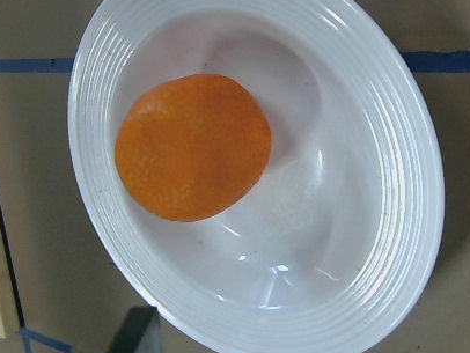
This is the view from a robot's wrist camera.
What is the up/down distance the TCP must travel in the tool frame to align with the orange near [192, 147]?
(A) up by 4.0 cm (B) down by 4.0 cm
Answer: (A) up by 4.0 cm
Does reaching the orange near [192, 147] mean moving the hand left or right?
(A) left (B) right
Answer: (A) left
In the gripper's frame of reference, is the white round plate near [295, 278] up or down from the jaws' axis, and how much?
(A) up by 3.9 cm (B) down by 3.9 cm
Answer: (B) down by 3.9 cm
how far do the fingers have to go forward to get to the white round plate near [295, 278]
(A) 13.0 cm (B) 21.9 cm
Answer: (A) 13.0 cm
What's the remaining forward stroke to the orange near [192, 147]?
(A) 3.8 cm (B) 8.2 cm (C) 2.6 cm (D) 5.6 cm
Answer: (B) 8.2 cm
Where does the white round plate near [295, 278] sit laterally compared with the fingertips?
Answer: Left by 0.5 cm.
